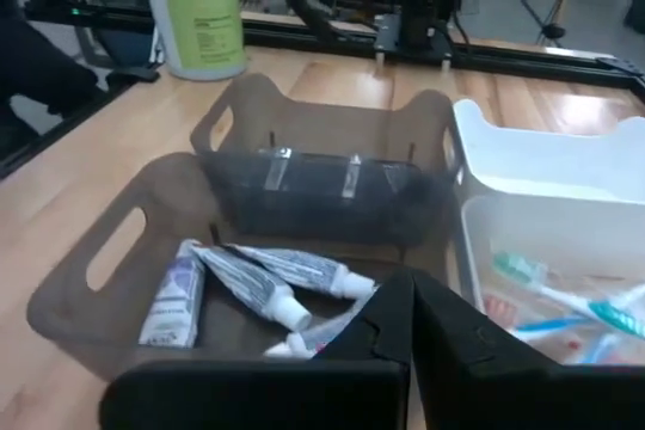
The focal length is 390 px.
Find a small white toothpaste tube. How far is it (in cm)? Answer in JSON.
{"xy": [256, 286], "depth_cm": 25.3}
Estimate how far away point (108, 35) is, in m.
0.671
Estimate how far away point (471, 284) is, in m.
0.190
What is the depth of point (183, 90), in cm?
50.9
